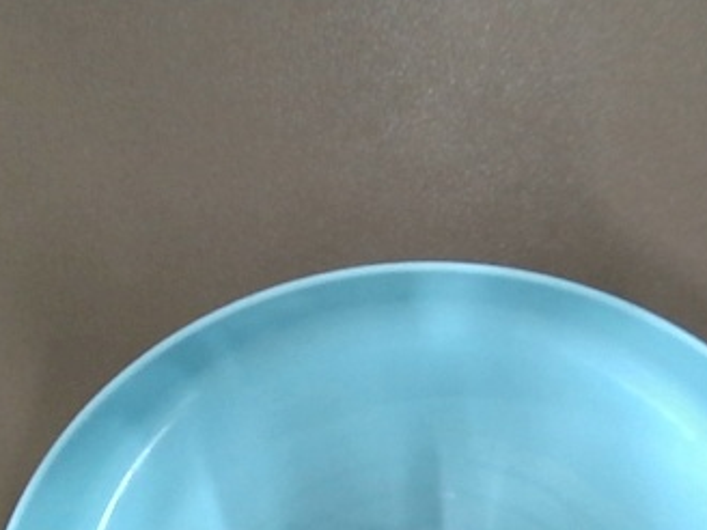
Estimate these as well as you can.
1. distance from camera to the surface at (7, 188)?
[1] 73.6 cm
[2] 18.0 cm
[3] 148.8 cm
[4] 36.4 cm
[2]
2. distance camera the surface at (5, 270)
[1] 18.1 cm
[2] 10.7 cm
[1]
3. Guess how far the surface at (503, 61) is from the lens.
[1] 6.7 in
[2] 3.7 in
[1]
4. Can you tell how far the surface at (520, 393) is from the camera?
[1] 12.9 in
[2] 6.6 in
[2]
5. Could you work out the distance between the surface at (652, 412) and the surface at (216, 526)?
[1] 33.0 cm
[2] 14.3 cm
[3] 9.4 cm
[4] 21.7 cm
[3]
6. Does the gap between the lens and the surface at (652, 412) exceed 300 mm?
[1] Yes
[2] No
[2]
